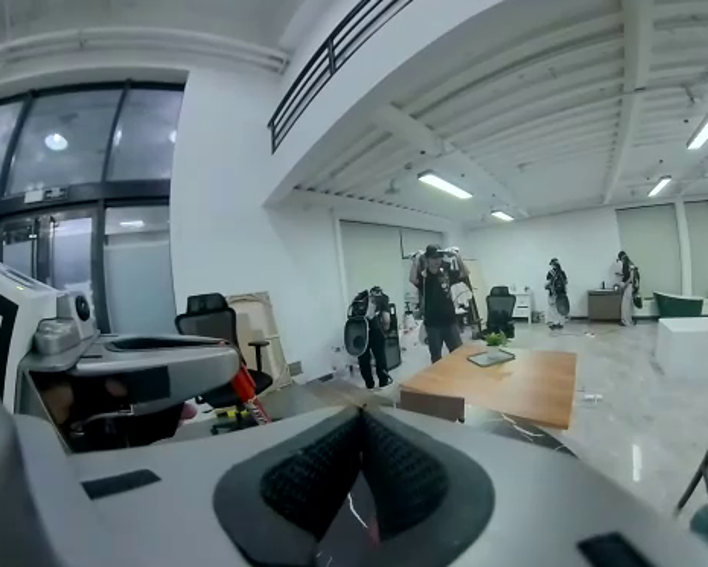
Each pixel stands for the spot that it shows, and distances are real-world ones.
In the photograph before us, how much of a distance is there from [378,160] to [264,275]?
2.232 m

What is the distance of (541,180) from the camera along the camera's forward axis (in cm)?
329.5

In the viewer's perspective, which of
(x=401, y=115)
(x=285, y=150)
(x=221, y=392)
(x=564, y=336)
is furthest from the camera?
(x=564, y=336)

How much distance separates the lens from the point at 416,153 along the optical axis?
2.656m

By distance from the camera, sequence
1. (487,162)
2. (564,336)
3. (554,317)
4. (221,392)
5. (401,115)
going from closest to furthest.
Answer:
1. (221,392)
2. (401,115)
3. (487,162)
4. (564,336)
5. (554,317)

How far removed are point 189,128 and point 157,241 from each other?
166.1cm

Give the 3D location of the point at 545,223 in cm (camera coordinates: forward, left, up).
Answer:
(466.3, -477.1, 154.5)

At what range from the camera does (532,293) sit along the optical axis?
16.632 feet

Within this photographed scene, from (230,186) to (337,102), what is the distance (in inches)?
82.03

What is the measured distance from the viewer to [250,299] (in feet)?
9.678

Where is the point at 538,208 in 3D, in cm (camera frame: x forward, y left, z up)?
(464.2, -453.0, 190.5)

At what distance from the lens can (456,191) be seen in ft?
10.164

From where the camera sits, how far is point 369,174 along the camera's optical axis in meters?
3.223

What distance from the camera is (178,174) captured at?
2.531 m

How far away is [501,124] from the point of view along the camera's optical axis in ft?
6.462

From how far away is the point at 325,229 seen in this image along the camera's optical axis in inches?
152.83

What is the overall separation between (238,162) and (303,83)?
143.4cm

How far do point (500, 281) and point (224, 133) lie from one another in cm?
683.6

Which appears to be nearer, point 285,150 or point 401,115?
point 401,115

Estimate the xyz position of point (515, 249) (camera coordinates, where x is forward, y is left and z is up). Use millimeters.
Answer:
(5275, -4223, 929)

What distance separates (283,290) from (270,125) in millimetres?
2651

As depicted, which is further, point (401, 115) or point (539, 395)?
point (401, 115)

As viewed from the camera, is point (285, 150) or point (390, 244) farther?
point (390, 244)
